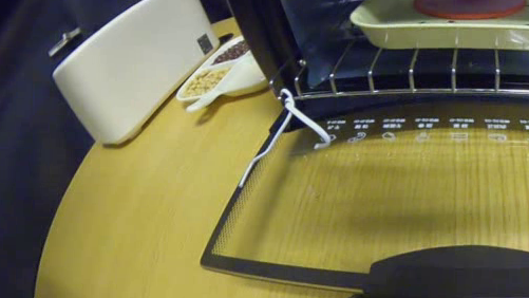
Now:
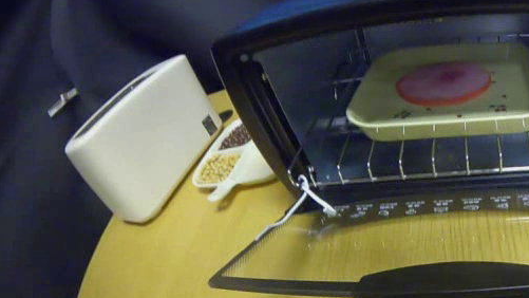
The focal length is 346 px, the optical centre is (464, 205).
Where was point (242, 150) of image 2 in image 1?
[234, 63]
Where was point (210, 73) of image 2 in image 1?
out of view
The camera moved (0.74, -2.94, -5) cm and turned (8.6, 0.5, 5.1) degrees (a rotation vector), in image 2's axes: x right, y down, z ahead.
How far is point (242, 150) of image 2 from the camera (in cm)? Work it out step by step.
Match in image 1: (234, 63)
Lens distortion: too large to triangulate
Estimated depth ≈ 34.0 cm
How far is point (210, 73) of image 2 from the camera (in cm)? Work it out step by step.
Match in image 1: out of view, so can't triangulate
Estimated depth ≈ 57.5 cm
